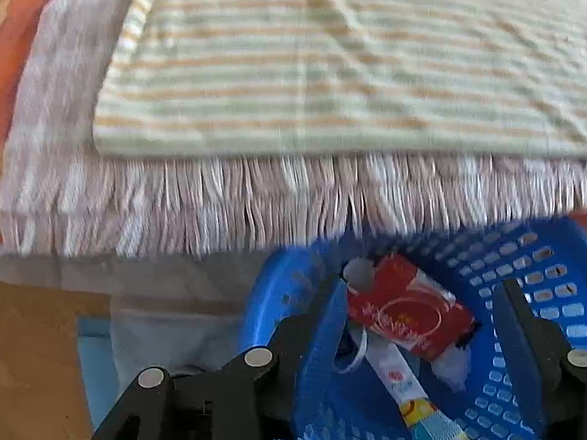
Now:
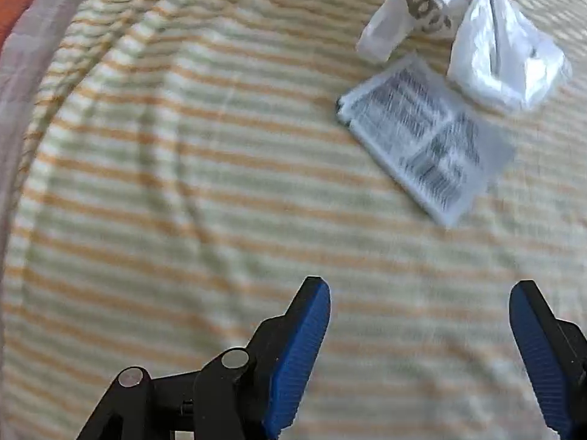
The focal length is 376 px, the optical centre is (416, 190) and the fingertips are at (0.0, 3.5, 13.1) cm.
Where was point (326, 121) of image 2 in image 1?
out of view
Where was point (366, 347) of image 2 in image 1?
[438, 13]
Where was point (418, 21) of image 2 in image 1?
out of view
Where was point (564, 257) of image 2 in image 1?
out of view
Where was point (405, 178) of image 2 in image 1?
out of view
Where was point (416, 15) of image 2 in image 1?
out of view
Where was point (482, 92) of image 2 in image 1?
out of view
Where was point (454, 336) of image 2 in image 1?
[498, 15]
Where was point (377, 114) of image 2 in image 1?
out of view
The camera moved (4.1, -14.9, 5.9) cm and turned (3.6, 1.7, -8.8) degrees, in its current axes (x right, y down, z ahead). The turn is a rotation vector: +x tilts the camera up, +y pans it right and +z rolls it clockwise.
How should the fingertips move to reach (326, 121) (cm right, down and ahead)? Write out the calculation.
Match in image 1: out of view, so can't triangulate
Depth by eye ≈ 16.7 cm
Right of the camera ≈ -4.1 cm
Down from the camera ≈ -3.2 cm
Offset = (right, down, depth) - fingertips = (-4.1, -3.2, 16.7) - (0.0, 3.5, 13.1) = (-4.1, -6.7, 3.6) cm
Would closing now pinch that exact spot? no
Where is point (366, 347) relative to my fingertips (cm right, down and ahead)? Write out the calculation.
Match in image 1: (438, 13)
Lens distortion: too large to triangulate
Depth by eye ≈ 14.3 cm
Right of the camera ≈ -2.0 cm
Down from the camera ≈ 6.4 cm
Offset = (right, down, depth) - fingertips = (-2.0, 6.4, 14.3) - (0.0, 3.5, 13.1) = (-2.0, 2.9, 1.2) cm
Would closing now pinch that exact spot? no
